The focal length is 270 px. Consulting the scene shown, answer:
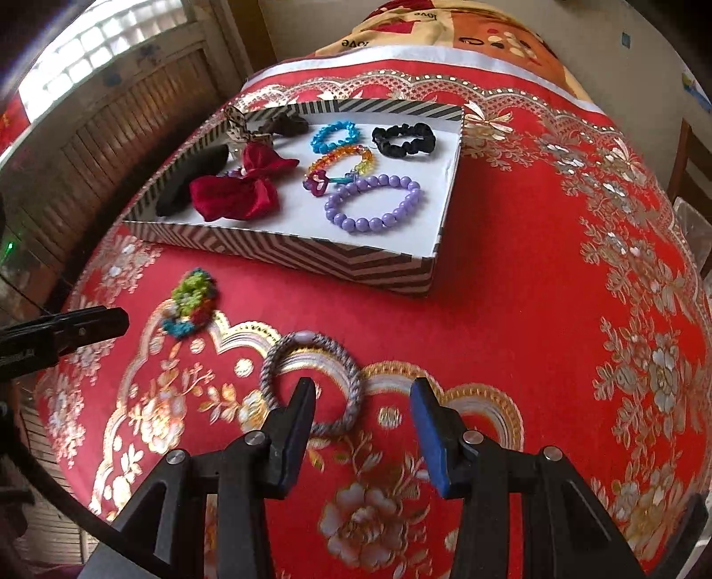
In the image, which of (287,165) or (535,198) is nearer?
(535,198)

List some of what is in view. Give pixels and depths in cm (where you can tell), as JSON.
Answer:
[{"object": "grey braided band", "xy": [354, 385]}, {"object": "striped tray", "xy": [285, 254], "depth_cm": 16.2}]

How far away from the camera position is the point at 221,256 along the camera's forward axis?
20.0 centimetres

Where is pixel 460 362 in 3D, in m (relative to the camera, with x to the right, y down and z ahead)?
(0.054, 0.025, 0.138)

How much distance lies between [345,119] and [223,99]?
0.579 meters

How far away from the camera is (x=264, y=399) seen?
14.0cm

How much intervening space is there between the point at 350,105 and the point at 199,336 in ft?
0.958

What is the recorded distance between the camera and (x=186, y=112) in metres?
0.445

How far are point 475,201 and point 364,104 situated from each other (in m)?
0.184

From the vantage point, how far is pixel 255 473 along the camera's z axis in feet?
0.212

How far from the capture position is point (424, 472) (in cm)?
11.6

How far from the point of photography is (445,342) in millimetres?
144

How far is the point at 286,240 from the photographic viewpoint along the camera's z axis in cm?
14.7

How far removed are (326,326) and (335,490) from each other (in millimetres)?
91

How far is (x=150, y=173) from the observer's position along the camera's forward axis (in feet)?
1.418

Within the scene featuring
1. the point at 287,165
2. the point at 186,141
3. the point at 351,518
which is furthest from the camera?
the point at 186,141

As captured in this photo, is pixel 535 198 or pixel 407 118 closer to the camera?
pixel 535 198

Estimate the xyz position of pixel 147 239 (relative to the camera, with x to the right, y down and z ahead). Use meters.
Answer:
(-0.229, -0.083, 0.226)
